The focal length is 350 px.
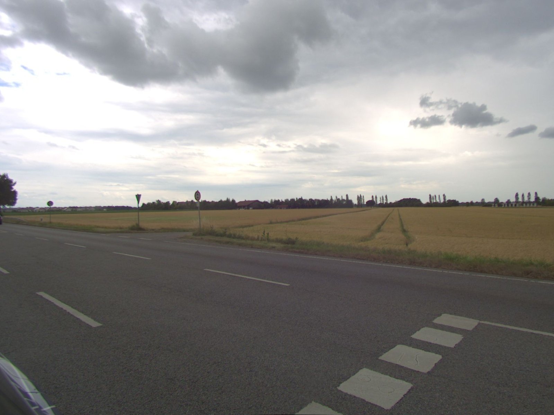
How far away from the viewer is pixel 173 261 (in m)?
10.6

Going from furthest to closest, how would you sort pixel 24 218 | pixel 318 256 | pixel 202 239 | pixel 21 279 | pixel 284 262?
pixel 24 218 → pixel 202 239 → pixel 318 256 → pixel 284 262 → pixel 21 279

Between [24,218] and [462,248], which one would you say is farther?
[24,218]

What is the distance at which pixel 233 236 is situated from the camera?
21.1 m

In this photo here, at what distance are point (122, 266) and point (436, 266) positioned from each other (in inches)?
339

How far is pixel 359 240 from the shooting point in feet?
61.3

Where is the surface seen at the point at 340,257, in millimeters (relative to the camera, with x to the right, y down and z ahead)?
(2159, 1635, 11583)

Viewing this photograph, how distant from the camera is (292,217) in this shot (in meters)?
71.2

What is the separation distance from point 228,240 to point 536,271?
1353cm

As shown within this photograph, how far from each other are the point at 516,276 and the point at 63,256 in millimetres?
13693

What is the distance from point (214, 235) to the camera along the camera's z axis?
2173 cm

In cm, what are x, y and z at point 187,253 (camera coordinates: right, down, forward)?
(-327, 164, 1291)

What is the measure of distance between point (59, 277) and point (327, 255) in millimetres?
7845

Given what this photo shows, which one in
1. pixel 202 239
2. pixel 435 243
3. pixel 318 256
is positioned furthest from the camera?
pixel 202 239

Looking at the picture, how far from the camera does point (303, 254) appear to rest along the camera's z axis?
42.2 feet

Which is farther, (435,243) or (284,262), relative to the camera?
(435,243)

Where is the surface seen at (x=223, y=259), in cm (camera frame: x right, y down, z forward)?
(-167, 161, 1108)

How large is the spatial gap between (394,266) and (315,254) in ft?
12.3

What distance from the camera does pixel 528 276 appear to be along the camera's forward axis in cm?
751

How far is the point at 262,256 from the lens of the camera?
39.0 ft

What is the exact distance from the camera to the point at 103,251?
13.7 m

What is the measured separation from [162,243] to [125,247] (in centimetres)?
225

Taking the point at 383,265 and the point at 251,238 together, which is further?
the point at 251,238
